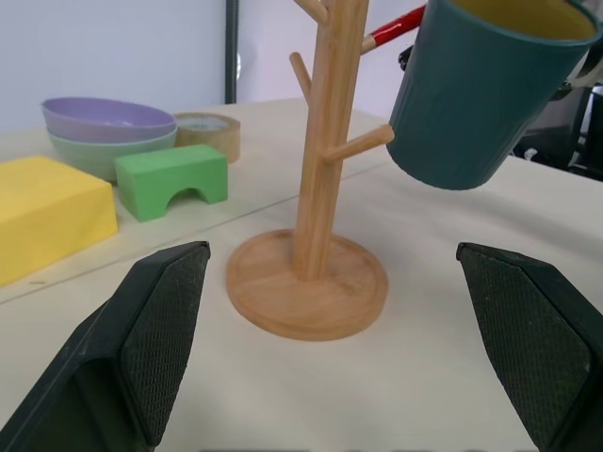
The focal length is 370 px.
- What's the extra depth of pixel (246, 208) beyond pixel (541, 81)? I need it in mm. Tell me briefly.
- Around 218 mm, I think.
- Nearer to camera: pixel (138, 199), or pixel (238, 303)? Tell me briefly.
- Pixel (238, 303) is the nearer one.
- Could you estimate how far pixel (504, 349) is from the camera? I need it in mm. Tell me briefly.
- About 80 mm from the camera.
- Could you check if pixel (101, 190) is closer to the camera than 600 mm? True or false?
- true
- What's the depth of pixel (567, 349) in this frame? I need it in mm. Tell me briefly.
- 62 mm from the camera.
